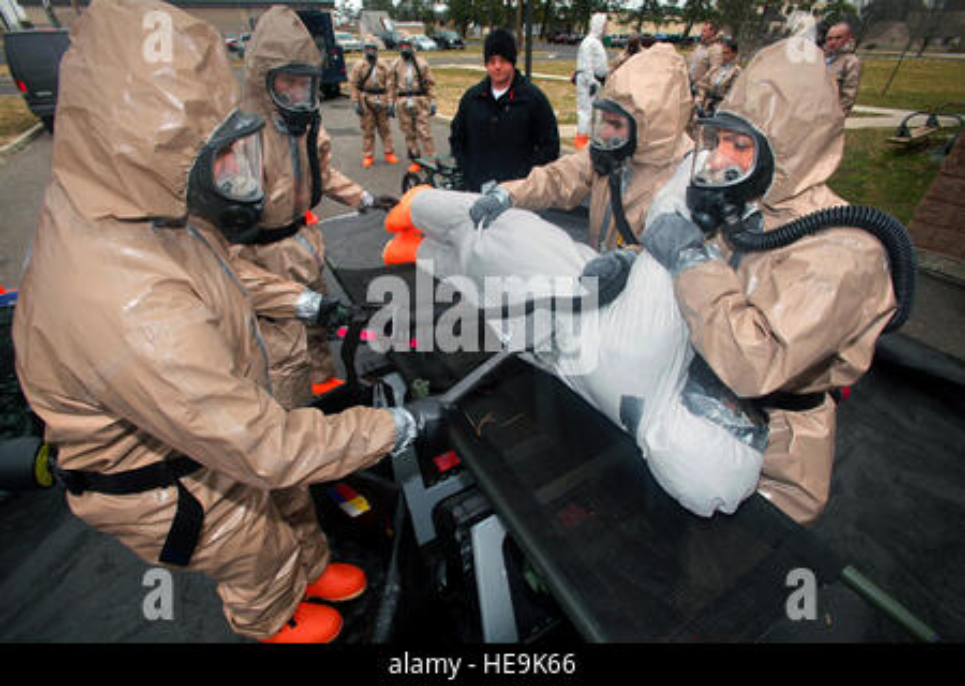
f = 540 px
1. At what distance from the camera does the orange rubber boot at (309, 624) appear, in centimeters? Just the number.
141.7
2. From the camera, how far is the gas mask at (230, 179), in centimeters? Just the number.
102.9
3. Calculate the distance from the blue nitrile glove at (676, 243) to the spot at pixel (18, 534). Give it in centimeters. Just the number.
218.3
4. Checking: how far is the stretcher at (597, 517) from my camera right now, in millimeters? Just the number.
1053
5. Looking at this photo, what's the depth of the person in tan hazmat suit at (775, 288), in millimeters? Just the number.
974
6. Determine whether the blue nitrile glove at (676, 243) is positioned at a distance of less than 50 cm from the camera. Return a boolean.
False
